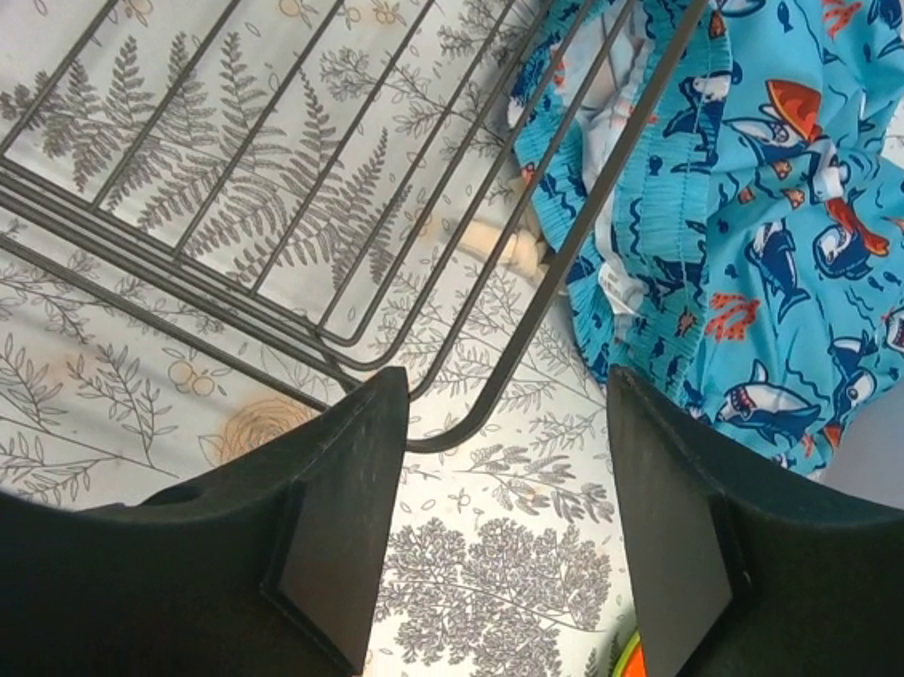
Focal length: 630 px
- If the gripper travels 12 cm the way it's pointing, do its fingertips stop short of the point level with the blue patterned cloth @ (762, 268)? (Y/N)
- Y
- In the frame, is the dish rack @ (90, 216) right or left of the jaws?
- Left
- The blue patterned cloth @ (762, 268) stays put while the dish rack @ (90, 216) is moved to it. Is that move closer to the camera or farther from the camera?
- Farther
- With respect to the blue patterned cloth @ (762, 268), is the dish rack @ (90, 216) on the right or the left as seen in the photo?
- Left
